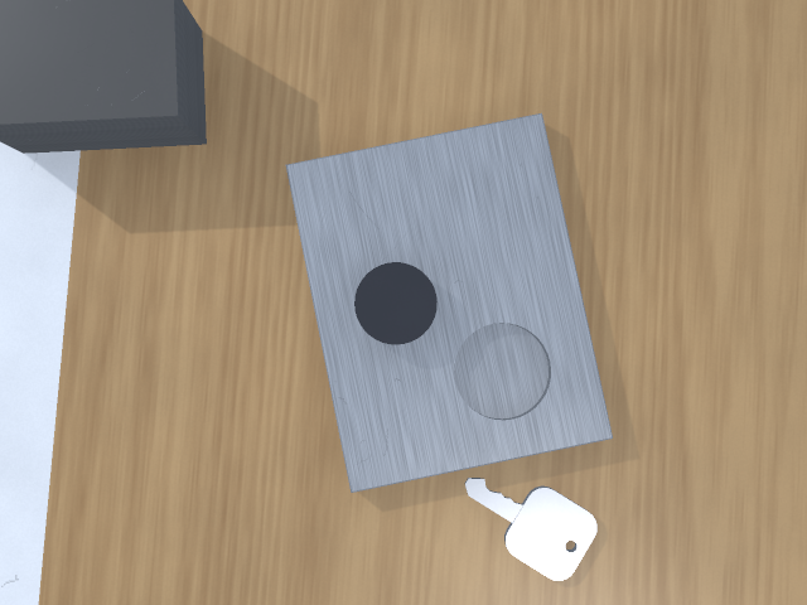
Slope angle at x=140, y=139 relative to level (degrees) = 90
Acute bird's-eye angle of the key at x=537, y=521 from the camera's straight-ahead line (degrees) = 60
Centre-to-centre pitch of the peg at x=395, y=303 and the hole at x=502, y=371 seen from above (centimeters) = 4.3
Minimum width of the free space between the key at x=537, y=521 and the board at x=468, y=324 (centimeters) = 0.4
